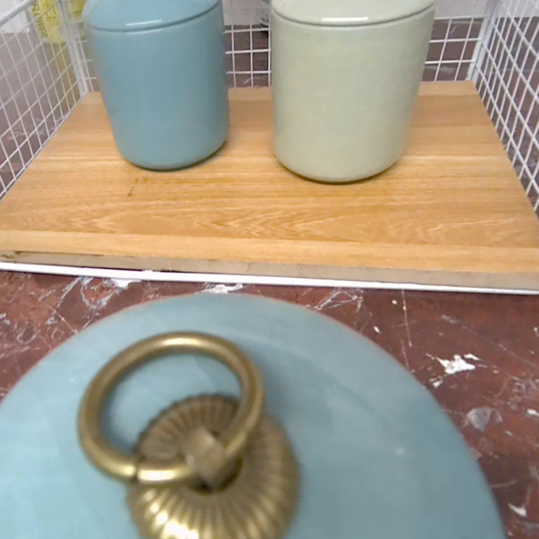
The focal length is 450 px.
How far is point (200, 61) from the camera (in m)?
0.233
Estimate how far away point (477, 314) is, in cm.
19.7
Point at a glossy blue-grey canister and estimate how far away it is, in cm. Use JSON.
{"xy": [153, 16], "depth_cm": 21.8}
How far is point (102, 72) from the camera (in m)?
0.243
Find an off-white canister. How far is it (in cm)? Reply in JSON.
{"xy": [351, 11], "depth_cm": 19.0}
